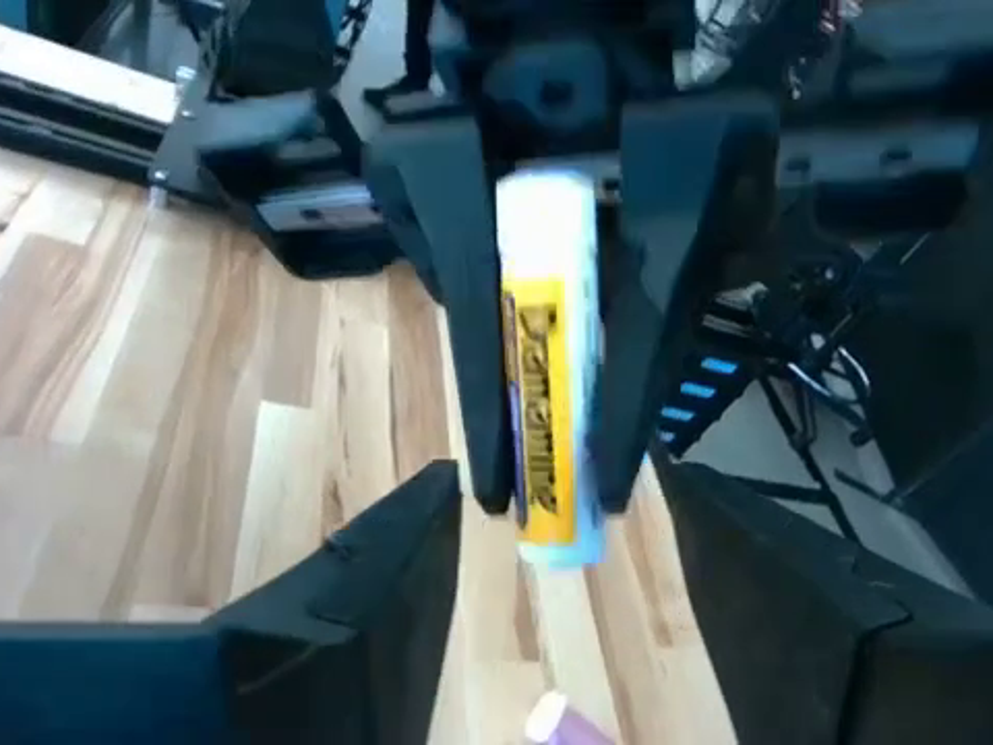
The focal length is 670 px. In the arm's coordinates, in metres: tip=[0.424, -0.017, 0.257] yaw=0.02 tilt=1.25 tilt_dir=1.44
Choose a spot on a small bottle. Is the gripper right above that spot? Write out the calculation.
Small bottle: at (543, 394)
Where the gripper would land: below the picture
Error right in the picture ≈ -0.006 m
Error up in the picture ≈ 0.024 m
Picture right, in the arm's axes = (cos(yaw), sin(yaw)) = (cos(0.02), sin(0.02)) = (1.000, 0.020)
Picture up, in the arm's axes = (-sin(yaw), cos(yaw)) = (-0.020, 1.000)
Move = error right × picture right + error up × picture up = -0.006 × (1.000, 0.020) + 0.024 × (-0.020, 1.000) = (-0.006, 0.024) m
New position = tip + move = (0.424, -0.017) + (-0.006, 0.024) = (0.418, 0.007) m
Distance to move = √((-0.006)² + 0.024²) = 0.025 m
Lined up (within 0.02 m)? 0.025 ≥ 0.02, so no
